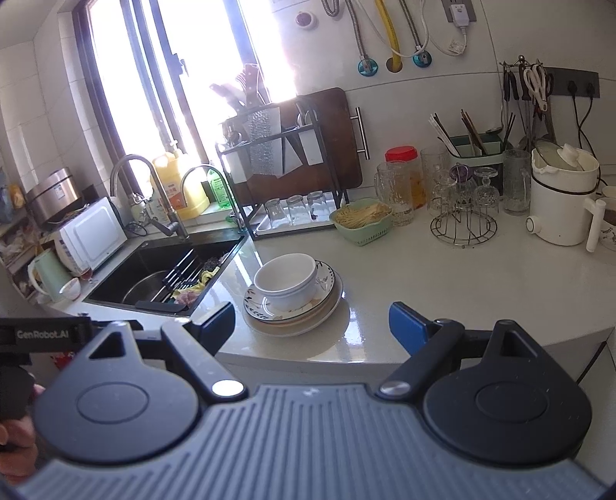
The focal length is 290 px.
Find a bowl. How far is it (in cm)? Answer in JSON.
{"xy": [298, 290], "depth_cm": 46.6}
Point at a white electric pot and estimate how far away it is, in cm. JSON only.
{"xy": [553, 207], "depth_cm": 42.0}
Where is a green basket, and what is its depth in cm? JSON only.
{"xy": [373, 231], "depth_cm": 64.6}
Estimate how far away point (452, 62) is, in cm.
59.8
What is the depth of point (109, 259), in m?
1.13
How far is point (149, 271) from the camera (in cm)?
115.7
